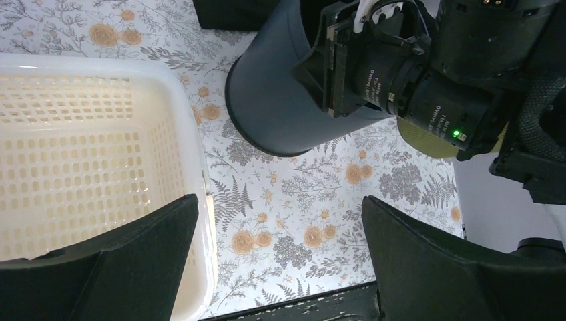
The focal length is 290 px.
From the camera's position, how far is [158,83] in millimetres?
297

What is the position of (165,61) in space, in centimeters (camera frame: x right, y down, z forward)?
(-20.6, -17.7, 49.6)

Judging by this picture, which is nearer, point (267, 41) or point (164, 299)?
point (164, 299)

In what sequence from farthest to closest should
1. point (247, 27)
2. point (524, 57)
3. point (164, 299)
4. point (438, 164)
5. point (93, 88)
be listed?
point (438, 164)
point (247, 27)
point (93, 88)
point (524, 57)
point (164, 299)

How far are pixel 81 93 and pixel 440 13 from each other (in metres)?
0.323

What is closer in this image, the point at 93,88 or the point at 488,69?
the point at 488,69

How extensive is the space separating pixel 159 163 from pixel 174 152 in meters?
0.055

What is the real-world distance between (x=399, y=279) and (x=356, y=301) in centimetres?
56.1

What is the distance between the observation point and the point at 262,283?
20.18 inches

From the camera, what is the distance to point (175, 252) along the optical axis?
119mm

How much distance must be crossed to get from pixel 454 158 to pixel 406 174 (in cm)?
21.3

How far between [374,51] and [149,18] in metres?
0.437

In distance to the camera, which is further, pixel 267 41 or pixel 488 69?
pixel 267 41

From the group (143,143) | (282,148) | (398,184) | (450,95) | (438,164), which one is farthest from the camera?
(438,164)

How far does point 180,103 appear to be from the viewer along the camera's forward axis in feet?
0.978

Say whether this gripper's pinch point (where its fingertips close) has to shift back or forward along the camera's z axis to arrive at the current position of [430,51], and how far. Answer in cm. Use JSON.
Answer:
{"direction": "forward", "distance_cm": 3.1}

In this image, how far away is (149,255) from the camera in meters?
0.096

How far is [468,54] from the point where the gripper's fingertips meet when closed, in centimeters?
13.1

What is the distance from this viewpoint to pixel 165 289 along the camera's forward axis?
109mm

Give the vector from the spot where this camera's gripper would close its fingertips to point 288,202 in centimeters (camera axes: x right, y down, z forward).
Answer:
(1.0, 5.8, 41.2)

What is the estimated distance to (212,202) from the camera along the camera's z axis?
0.983 feet

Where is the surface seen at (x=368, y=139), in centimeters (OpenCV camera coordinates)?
(19.9, -5.8, 68.3)

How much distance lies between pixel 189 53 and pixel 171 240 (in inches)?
18.96

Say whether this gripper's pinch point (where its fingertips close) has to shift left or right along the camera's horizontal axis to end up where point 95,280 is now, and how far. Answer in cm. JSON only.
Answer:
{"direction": "left", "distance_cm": 4.3}

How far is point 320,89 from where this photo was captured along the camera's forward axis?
302mm

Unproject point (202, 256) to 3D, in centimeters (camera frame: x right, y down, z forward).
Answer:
(-8.2, 9.2, 28.5)

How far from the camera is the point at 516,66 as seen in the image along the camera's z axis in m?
0.156
